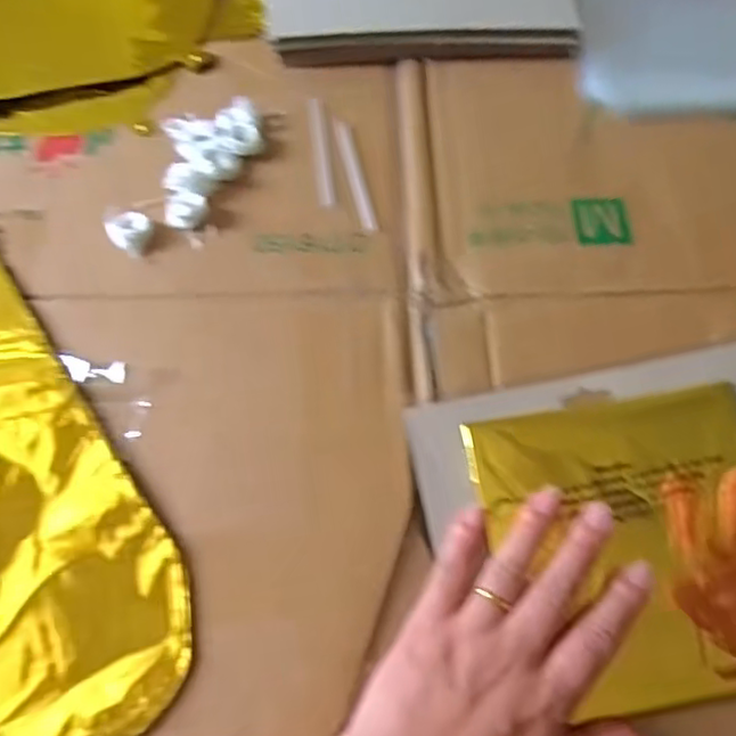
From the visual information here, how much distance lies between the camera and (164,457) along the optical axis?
36.2cm

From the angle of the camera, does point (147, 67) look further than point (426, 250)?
Yes

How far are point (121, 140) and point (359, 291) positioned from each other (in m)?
0.181

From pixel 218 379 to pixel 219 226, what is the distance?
0.099m

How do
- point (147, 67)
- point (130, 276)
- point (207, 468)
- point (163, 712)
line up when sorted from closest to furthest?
1. point (163, 712)
2. point (207, 468)
3. point (130, 276)
4. point (147, 67)

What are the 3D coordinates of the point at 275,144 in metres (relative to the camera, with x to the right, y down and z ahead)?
(-0.056, -0.136, 0.442)

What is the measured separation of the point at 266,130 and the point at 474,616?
0.309 m

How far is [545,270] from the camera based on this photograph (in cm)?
40.8

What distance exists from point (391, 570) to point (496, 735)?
0.088 meters

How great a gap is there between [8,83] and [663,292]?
42.2 centimetres

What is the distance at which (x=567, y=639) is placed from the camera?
30.3cm

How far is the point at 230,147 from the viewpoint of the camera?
0.432 metres

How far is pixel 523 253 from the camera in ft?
1.352

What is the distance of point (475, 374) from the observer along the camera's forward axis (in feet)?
1.254

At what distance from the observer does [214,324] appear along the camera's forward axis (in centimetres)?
39.0

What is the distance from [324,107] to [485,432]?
0.236 m

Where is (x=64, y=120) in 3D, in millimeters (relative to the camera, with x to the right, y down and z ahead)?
(-187, -154, 457)

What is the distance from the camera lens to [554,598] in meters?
0.310

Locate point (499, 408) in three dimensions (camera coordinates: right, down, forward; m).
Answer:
(0.069, 0.021, 0.371)

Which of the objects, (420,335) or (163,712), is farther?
(420,335)

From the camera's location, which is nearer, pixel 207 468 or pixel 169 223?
pixel 207 468

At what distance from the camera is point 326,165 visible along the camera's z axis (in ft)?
1.438

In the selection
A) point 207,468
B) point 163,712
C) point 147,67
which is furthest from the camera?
point 147,67
